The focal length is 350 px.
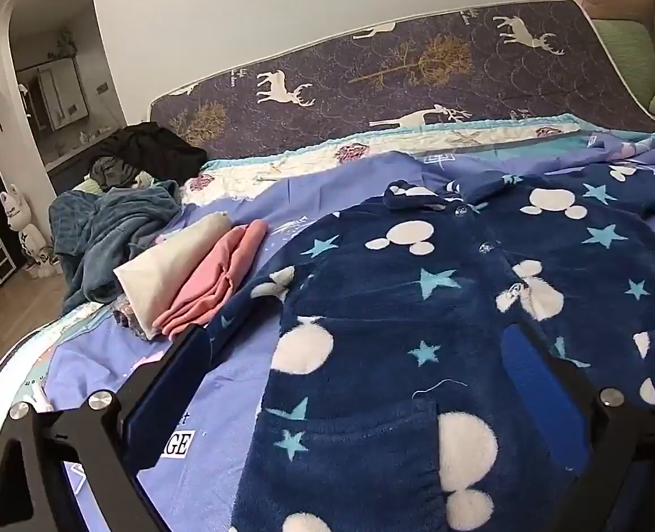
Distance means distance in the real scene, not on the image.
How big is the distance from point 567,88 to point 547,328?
1122mm

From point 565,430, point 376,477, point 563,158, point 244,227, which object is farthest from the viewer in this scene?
point 244,227

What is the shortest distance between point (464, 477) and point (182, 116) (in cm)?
158.1

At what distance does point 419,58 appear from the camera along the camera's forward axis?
1071 mm

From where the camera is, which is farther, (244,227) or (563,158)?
(244,227)

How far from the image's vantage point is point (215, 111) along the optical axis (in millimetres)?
1308

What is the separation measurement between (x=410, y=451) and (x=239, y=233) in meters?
0.57

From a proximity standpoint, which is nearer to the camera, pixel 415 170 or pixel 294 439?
pixel 294 439

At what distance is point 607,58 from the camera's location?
32.36 inches

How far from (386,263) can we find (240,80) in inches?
49.43

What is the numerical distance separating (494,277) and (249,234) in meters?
0.48

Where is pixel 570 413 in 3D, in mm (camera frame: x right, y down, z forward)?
(57, 38, 64)

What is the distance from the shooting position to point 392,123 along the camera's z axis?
0.98 metres

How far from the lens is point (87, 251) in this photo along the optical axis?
2.726 feet

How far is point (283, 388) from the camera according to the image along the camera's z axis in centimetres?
28.5

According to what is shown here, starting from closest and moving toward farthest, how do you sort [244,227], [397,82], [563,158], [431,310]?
[431,310] → [563,158] → [244,227] → [397,82]

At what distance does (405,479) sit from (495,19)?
1454 mm

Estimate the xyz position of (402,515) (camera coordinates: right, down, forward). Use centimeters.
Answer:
(4.0, 15.0, 16.5)

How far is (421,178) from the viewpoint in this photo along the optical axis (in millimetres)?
758

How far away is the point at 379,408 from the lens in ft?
0.79

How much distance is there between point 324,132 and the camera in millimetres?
1095

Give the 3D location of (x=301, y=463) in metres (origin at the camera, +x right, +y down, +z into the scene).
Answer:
(-0.021, 0.139, 0.218)

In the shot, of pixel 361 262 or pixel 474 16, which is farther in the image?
pixel 474 16
